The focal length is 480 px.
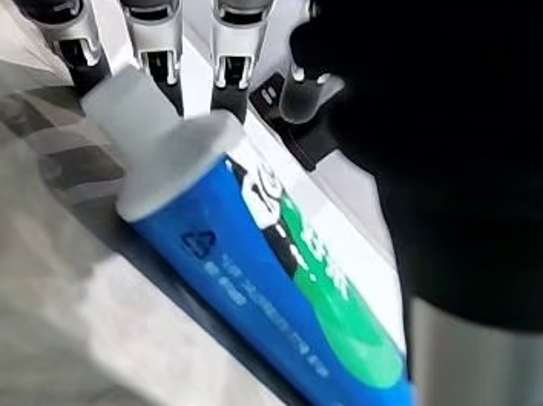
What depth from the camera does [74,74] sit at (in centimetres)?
16.0

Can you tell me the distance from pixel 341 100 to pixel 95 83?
4.78 inches

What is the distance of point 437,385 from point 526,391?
0.044 feet

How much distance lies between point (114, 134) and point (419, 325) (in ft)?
0.382

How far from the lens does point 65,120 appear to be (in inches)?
6.33

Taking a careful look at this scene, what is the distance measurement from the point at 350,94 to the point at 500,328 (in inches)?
1.47

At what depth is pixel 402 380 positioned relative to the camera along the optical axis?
0.204m

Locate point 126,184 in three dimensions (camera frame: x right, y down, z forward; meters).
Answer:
(-0.050, -0.006, 0.157)

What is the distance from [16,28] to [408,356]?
0.167 metres

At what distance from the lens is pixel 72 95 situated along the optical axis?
0.172m

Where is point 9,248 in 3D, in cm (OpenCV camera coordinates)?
(-7.2, 1.3, 12.2)

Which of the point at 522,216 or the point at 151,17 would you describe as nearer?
the point at 522,216

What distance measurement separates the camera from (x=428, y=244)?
64 millimetres

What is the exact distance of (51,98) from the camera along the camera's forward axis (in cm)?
15.9

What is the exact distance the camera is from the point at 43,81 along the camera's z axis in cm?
16.0

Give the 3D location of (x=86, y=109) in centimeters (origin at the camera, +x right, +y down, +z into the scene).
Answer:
(-6.3, -3.2, 15.4)

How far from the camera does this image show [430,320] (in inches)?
3.05

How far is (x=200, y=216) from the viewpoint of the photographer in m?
0.162

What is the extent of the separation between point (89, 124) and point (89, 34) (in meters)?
0.038
